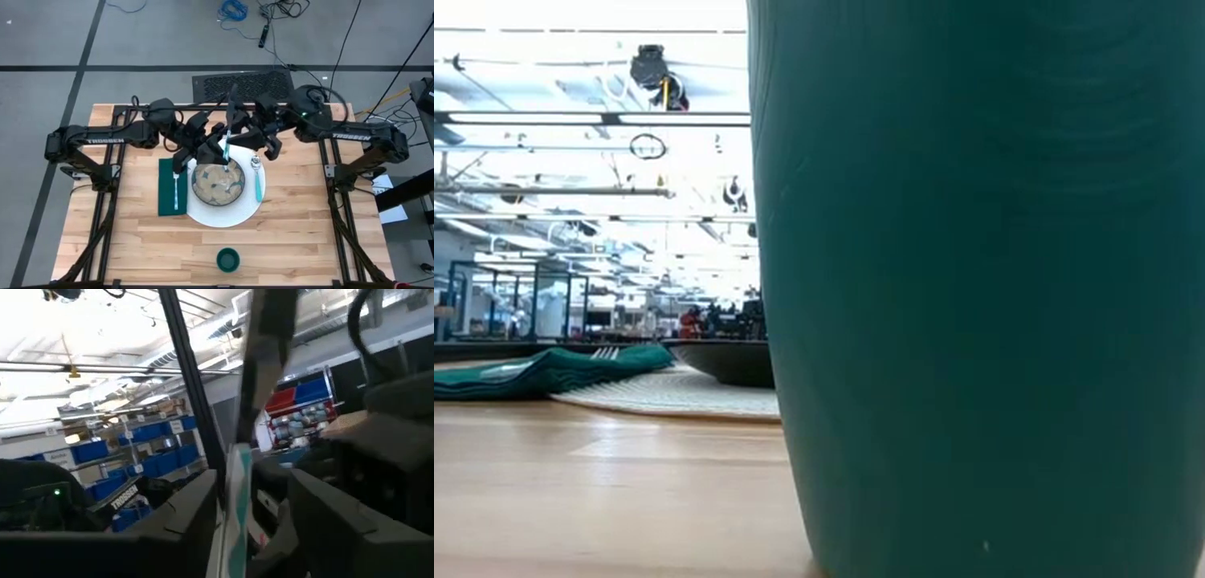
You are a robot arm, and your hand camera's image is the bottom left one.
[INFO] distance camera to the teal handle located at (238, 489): 4.3 inches
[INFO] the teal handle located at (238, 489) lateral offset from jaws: left: 0.2 inches
